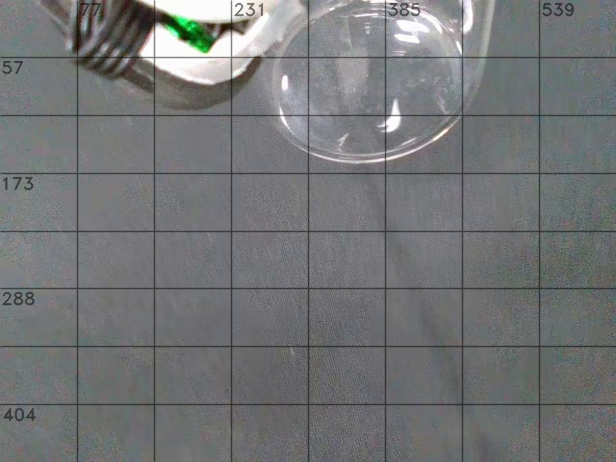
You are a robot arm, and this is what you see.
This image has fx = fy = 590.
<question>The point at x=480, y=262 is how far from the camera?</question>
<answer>21.2cm</answer>
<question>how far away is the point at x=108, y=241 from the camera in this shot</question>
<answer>23.3cm</answer>
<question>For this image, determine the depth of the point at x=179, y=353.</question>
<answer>20.2cm</answer>
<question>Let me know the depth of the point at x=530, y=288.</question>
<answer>20.4cm</answer>
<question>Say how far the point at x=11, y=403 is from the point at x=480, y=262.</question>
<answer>16.8cm</answer>
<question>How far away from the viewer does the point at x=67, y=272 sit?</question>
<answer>22.6cm</answer>
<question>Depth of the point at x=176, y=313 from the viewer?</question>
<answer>21.1cm</answer>
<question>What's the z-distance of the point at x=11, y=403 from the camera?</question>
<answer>19.7cm</answer>
